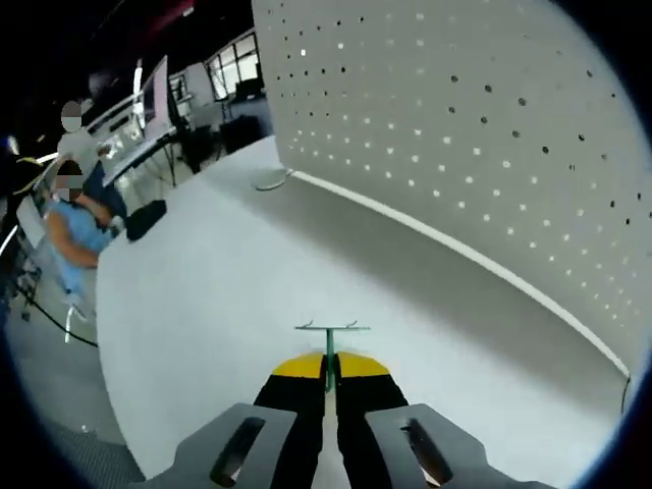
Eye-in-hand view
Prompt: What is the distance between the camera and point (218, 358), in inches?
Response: 5.6 in

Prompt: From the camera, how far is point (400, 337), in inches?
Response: 5.6 in

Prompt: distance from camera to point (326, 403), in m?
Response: 0.116 m

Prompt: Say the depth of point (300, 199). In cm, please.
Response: 27.0 cm

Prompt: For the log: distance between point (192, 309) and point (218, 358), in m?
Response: 0.062 m

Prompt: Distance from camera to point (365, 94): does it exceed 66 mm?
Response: yes

